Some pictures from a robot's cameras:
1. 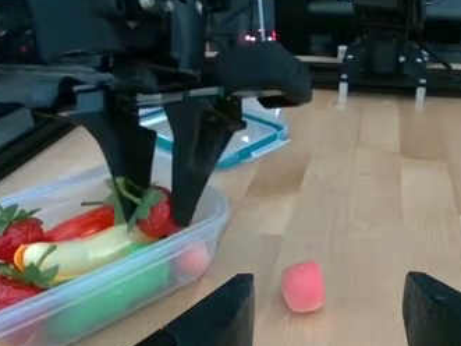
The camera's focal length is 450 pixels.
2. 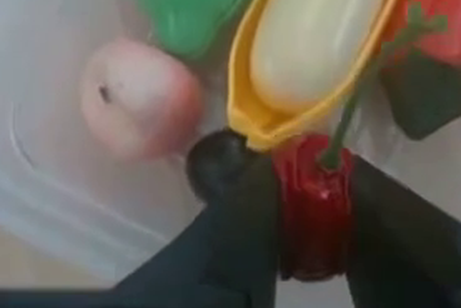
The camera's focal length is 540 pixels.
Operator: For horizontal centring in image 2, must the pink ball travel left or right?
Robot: right
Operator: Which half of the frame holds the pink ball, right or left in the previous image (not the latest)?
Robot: right
